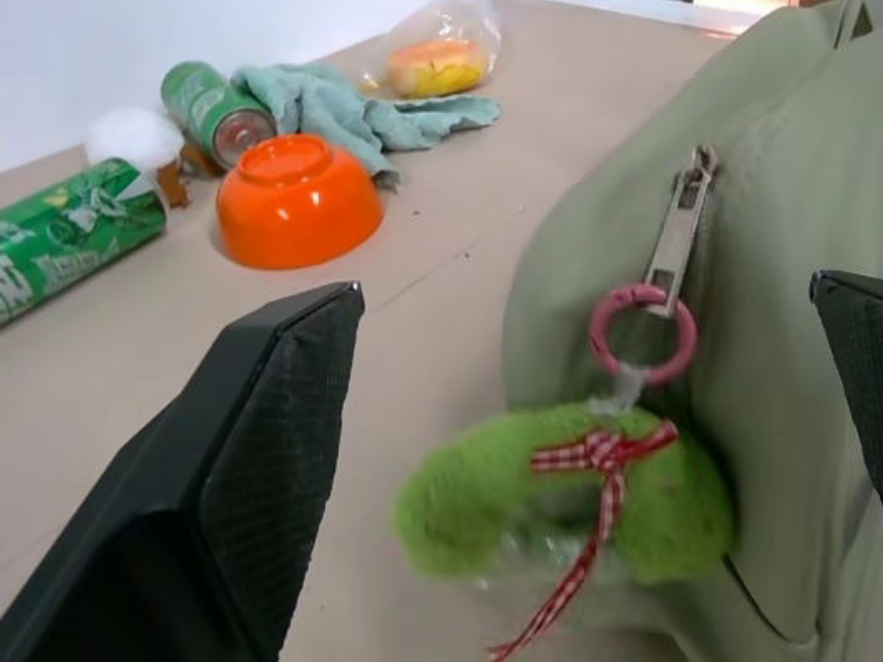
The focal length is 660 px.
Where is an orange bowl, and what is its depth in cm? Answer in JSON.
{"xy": [301, 204], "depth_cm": 40.3}
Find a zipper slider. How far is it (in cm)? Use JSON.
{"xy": [694, 181], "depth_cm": 13.8}
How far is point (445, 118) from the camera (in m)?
0.53
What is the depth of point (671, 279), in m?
0.13
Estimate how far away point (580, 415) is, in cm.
13.5
